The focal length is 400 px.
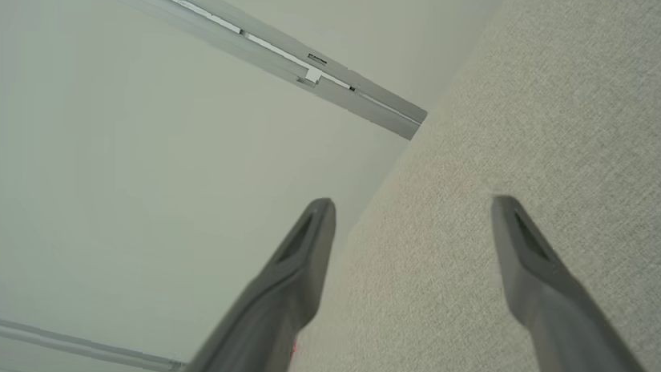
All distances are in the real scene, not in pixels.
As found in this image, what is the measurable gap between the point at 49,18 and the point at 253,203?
0.480 m

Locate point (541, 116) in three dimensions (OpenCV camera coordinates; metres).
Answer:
(0.138, -0.046, 0.242)

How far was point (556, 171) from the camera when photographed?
0.212 metres

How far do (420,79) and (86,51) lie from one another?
1.940 feet

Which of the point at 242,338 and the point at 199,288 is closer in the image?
the point at 242,338

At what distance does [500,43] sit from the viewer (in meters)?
0.340

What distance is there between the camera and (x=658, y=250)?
0.474 feet

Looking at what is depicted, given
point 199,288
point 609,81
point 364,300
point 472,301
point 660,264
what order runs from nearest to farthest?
point 660,264 → point 609,81 → point 472,301 → point 364,300 → point 199,288

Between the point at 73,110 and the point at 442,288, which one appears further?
the point at 73,110

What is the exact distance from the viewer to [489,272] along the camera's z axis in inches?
9.25

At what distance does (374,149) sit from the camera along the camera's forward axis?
84.1cm

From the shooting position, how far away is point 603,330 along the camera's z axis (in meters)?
0.061

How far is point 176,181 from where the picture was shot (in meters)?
0.895

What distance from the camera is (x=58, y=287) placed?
106.1cm

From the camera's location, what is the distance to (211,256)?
101.5 centimetres

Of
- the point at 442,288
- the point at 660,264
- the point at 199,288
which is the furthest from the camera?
the point at 199,288

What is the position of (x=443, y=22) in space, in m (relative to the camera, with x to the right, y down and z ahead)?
(0.204, -0.298, 0.691)

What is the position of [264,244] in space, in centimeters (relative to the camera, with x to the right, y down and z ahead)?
(-15.3, 14.0, 99.1)

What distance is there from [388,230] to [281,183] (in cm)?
52.5

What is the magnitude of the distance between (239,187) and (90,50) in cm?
35.9

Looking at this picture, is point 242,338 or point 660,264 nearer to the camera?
point 242,338

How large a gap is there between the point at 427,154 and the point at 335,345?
0.724ft

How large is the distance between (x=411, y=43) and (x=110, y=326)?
105.6 centimetres
